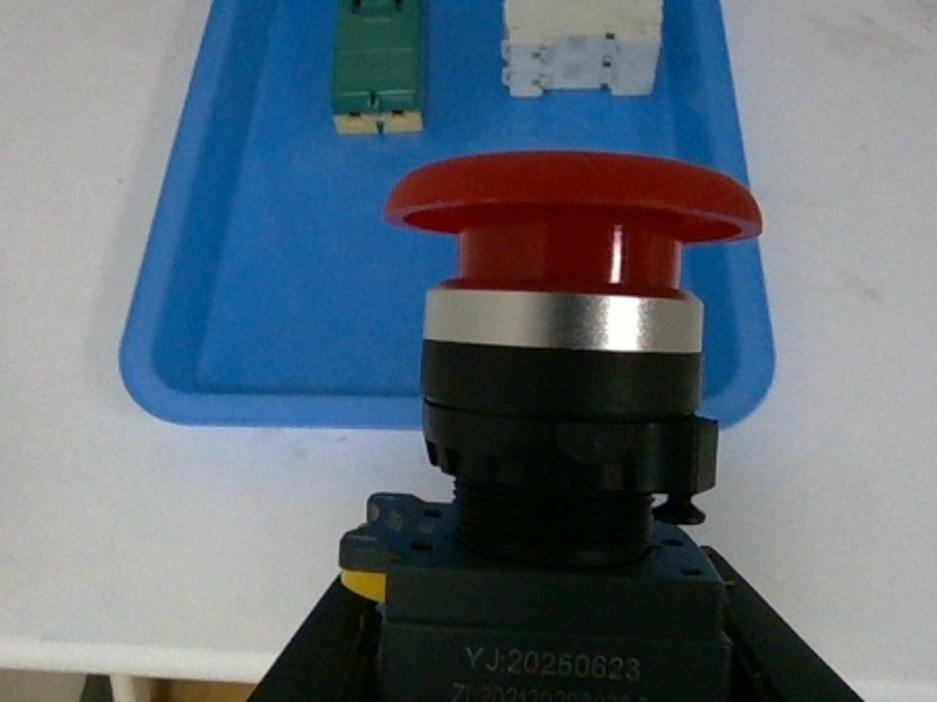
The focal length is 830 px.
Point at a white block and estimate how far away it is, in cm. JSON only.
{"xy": [579, 34], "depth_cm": 40.8}
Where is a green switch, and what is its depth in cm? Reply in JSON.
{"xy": [373, 34], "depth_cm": 42.8}
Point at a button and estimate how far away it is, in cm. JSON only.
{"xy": [559, 461], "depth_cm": 7.6}
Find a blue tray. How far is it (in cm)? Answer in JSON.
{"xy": [284, 273], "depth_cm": 39.7}
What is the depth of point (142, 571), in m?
0.332
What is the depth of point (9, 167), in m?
0.443
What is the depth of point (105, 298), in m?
0.398
